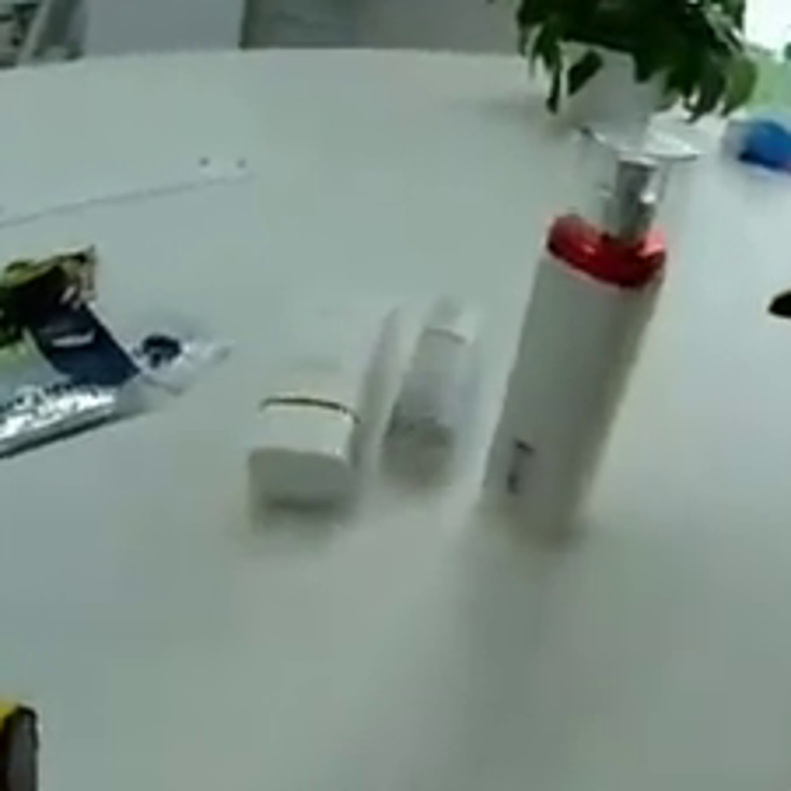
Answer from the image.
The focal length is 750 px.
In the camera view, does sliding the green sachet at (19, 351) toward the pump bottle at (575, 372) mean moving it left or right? Right.
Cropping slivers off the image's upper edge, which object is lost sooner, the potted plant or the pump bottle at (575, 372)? The potted plant.
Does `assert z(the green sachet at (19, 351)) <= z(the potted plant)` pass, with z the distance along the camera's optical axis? Yes.
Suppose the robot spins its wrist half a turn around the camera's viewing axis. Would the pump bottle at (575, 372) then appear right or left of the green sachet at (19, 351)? Left.
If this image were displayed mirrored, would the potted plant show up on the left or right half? Left.
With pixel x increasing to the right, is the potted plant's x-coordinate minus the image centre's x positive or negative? Positive.
